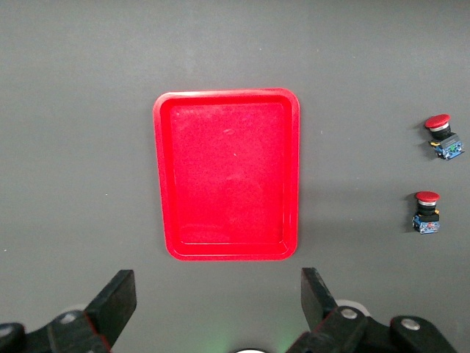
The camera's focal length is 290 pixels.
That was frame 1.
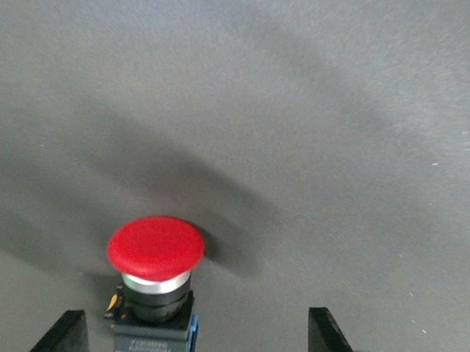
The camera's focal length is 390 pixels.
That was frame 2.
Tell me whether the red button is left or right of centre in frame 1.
Right

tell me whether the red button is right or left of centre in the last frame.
Left

